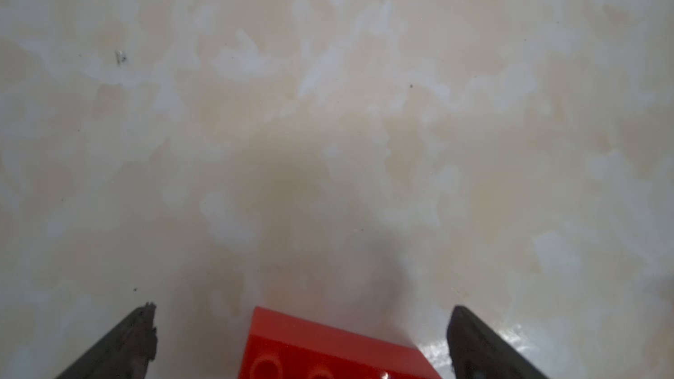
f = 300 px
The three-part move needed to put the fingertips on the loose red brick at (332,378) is one centimetre to the right, one centimetre down and one centimetre back.
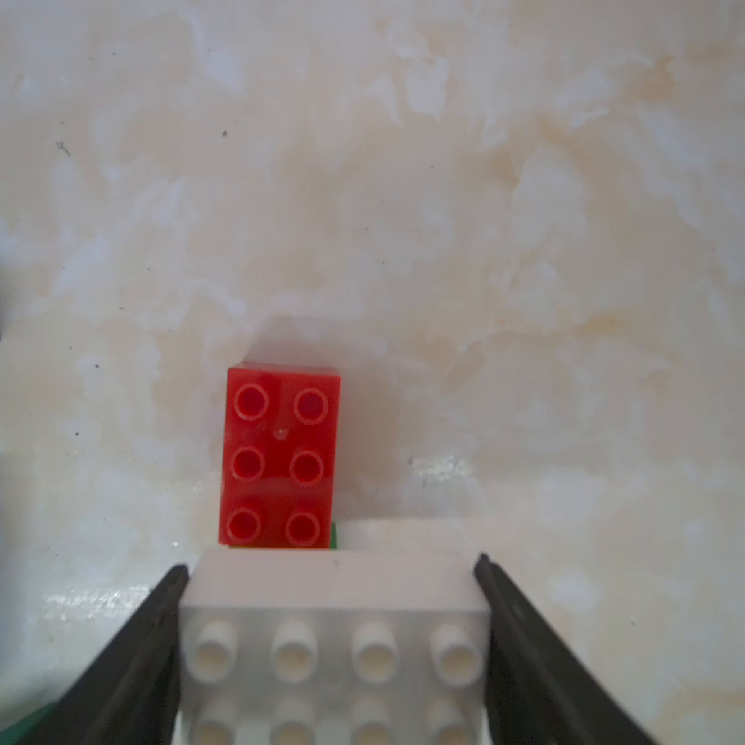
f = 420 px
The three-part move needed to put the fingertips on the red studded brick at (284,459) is one centimetre to the left, one centimetre up and three centimetres forward.
